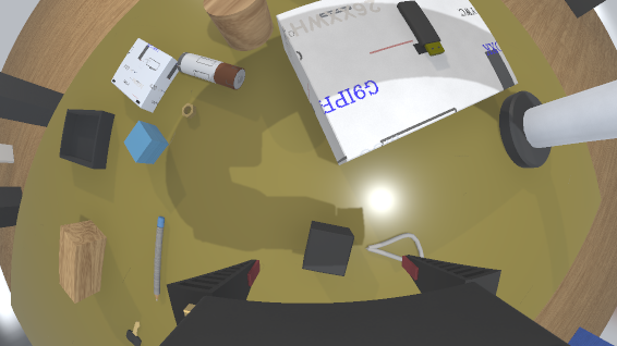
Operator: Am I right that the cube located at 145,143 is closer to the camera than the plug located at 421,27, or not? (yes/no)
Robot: no
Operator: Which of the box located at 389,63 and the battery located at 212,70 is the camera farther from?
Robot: battery
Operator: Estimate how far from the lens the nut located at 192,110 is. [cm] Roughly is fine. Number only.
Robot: 20
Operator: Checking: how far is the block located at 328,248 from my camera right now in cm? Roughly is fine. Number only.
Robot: 17
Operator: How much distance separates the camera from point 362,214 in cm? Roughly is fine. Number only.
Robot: 20
